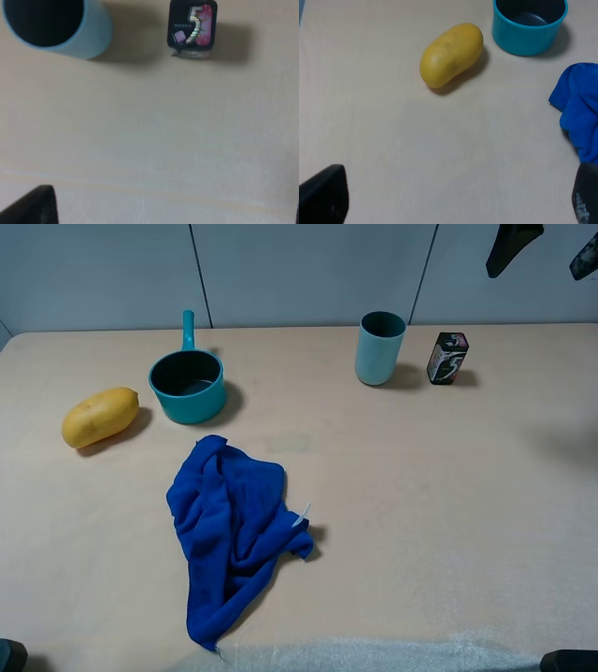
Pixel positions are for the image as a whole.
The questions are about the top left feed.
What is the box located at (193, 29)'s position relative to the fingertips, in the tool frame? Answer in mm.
Move 20 mm to the right, 49 mm up and 177 mm forward.
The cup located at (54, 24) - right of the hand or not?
No.
